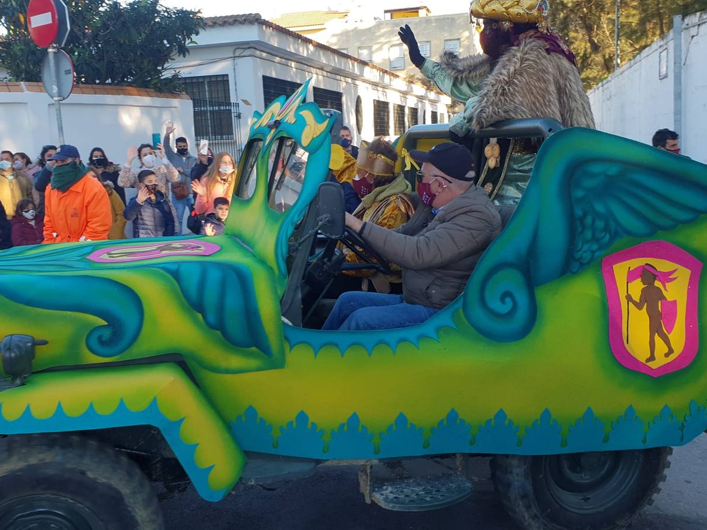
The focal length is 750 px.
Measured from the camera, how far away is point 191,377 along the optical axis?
267 cm

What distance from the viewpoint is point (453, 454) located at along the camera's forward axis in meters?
3.20

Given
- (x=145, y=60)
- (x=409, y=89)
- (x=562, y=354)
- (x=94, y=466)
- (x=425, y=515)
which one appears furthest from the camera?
(x=409, y=89)

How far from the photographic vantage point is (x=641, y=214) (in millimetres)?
2949

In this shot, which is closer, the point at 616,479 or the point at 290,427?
the point at 290,427

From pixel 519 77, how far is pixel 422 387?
6.06 ft

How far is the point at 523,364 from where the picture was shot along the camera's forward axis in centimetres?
291

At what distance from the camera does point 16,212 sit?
8191 mm

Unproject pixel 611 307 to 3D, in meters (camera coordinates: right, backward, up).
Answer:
(1.00, -2.96, -0.17)

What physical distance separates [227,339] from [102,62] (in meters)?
12.5

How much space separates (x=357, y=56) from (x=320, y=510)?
42.4 m

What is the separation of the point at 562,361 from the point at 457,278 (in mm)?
529

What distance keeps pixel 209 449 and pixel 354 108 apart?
2467cm

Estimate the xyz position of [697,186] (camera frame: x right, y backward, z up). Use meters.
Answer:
(1.34, -2.99, 0.31)

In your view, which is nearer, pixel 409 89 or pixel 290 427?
pixel 290 427

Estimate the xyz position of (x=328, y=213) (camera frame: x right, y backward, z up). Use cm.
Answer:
(-9, -264, 18)

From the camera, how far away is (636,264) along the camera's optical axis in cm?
298

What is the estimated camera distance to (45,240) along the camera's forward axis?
6155 millimetres

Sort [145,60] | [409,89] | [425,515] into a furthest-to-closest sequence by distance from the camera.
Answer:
[409,89] > [145,60] > [425,515]

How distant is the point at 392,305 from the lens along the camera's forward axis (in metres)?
3.12

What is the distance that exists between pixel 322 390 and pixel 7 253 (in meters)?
1.56

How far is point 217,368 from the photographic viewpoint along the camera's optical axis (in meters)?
2.66

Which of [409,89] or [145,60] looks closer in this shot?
[145,60]
